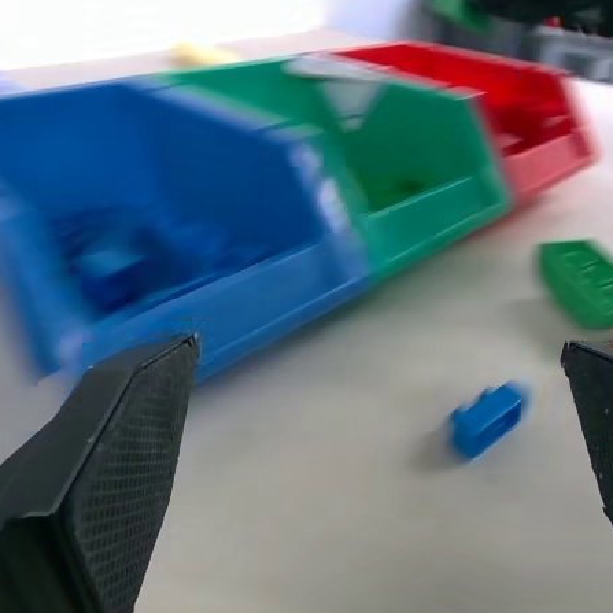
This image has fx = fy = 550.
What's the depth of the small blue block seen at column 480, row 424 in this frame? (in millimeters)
183 millimeters

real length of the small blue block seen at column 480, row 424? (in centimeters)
3.2 centimeters

